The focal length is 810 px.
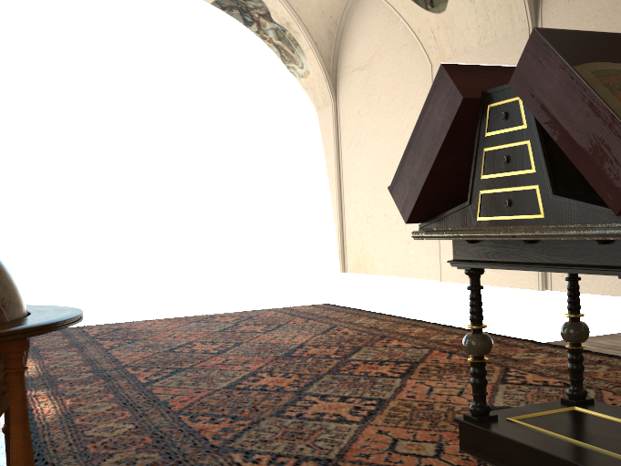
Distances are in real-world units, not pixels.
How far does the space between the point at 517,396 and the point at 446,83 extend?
2523 millimetres

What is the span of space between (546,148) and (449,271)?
1229 cm

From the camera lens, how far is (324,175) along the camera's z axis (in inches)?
821

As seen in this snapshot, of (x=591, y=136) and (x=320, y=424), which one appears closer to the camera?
(x=591, y=136)

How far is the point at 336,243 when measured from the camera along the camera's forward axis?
2036 cm

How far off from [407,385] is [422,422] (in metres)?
1.13

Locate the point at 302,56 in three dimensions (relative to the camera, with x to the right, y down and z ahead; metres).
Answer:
(-0.19, -4.35, 20.19)

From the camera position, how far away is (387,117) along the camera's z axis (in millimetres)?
17664

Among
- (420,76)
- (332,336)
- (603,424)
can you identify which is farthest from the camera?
(420,76)

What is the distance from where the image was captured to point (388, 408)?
17.2ft

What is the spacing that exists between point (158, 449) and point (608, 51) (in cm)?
314

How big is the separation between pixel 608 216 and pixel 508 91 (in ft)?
2.63

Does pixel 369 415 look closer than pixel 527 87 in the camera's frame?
No

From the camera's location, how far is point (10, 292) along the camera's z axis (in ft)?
8.99

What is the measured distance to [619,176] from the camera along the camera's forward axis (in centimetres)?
274

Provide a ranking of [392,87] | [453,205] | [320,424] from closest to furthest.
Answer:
1. [453,205]
2. [320,424]
3. [392,87]

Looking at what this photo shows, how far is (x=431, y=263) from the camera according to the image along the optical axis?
53.0ft

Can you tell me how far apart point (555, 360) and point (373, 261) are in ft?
39.6

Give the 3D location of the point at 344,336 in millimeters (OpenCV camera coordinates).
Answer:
(363, 1113, 8616)

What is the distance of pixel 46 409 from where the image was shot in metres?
5.78

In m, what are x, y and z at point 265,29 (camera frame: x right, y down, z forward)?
(-1.10, -5.05, 20.37)

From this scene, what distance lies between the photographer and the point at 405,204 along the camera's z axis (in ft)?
13.7
